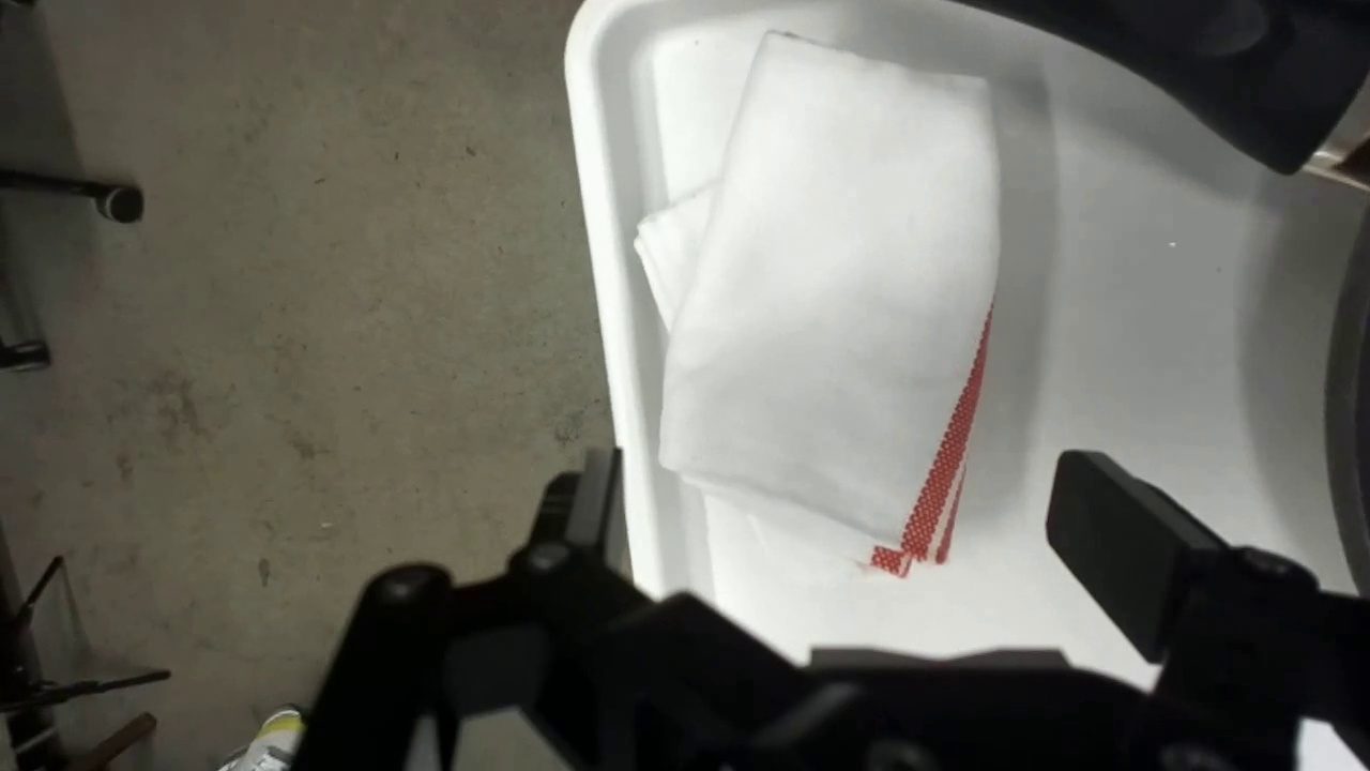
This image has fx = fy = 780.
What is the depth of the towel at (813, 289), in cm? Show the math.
Real span ~ 14.1 cm
Endpoints: (767, 523), (859, 56)
Apparent span = sqrt((859 - 767)**2 + (523 - 56)**2) = 476 px
Distance = focal length * real span / apparent span = 780 * 14.1 / 476 = 23.1 cm
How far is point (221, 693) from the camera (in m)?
1.564
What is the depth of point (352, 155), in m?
1.208
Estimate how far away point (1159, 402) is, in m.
0.262
